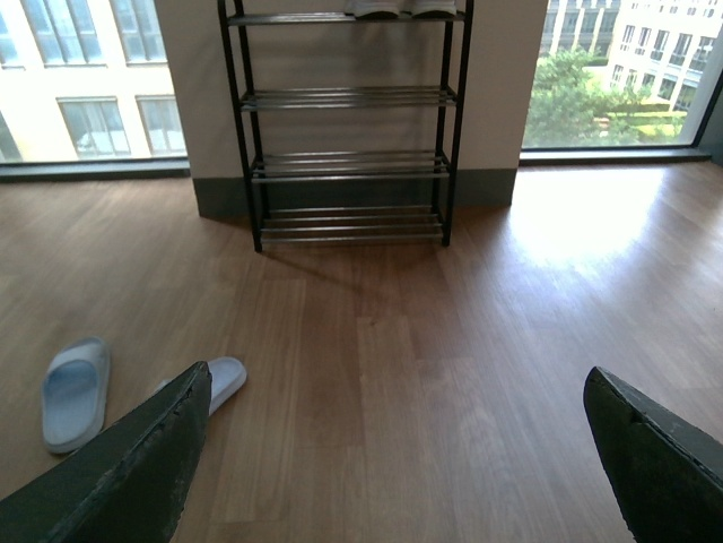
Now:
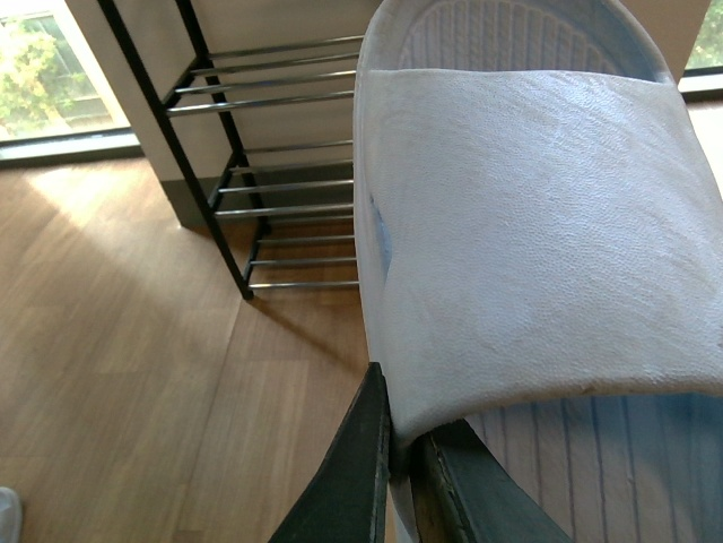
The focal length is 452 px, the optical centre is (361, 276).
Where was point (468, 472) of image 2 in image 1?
on the gripper
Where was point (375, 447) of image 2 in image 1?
on the gripper
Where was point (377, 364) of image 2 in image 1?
on the gripper
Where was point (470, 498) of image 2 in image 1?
on the gripper
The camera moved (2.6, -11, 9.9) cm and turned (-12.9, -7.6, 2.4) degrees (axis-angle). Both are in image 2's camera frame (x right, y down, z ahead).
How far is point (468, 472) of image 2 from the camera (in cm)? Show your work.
Same point in image 1: it moves with the camera, so can't triangulate
Estimated depth ≈ 6.4 cm
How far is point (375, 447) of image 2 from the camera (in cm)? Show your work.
Same point in image 1: it moves with the camera, so can't triangulate
Estimated depth ≈ 6.8 cm
